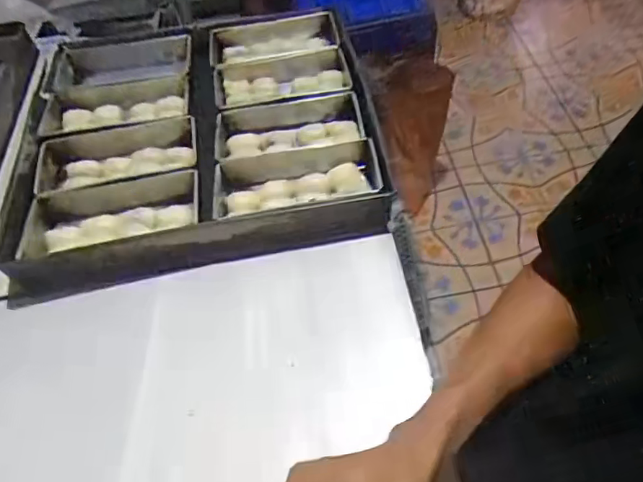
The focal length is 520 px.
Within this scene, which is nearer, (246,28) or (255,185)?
(255,185)

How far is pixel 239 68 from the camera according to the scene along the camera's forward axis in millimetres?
820

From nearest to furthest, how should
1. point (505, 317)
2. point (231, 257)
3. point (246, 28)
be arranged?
point (505, 317) < point (231, 257) < point (246, 28)

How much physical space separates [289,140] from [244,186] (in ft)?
0.33

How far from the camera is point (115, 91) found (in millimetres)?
792

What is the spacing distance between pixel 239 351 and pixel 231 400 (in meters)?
0.07

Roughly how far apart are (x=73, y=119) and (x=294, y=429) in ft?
1.86

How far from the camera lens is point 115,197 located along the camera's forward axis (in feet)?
2.24

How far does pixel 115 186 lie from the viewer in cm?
67.0

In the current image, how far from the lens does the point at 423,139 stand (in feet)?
2.22

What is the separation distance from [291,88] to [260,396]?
43.2 centimetres

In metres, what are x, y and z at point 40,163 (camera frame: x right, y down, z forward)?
(-0.377, -0.104, 0.707)

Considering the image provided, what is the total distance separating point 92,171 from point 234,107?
21.0 cm

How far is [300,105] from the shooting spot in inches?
28.97

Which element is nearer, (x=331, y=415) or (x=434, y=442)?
(x=434, y=442)

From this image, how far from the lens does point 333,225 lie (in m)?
0.62

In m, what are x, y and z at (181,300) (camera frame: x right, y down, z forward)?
(-0.170, 0.073, 0.639)

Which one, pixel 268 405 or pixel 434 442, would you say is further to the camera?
pixel 268 405

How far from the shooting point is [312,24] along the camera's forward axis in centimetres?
87.4

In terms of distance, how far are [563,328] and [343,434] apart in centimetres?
36.2

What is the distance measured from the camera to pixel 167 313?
64.0cm

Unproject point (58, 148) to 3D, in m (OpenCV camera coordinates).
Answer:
(-0.363, -0.128, 0.727)

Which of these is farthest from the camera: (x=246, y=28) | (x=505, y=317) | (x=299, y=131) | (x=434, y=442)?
(x=246, y=28)
